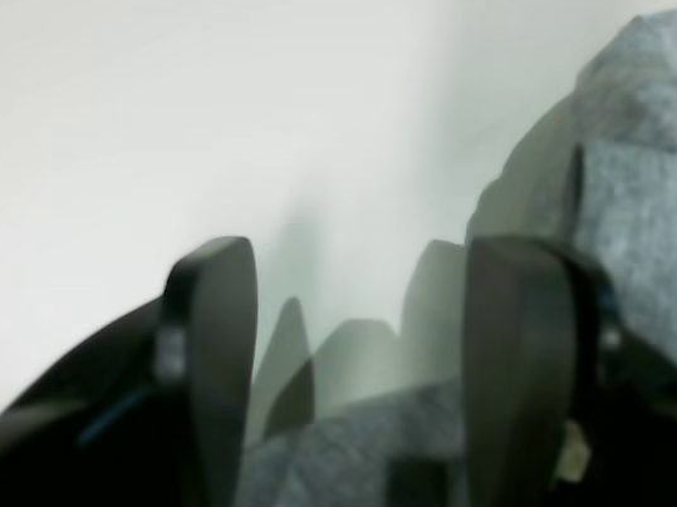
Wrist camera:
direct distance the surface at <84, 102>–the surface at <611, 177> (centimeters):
14.0
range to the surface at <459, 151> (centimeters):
20.4
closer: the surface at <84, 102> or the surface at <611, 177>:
surface at <611, 177>
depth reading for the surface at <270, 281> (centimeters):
18.8
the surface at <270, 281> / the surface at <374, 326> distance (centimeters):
3.1
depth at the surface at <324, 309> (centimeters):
18.8
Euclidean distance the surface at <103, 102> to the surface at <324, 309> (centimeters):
8.3
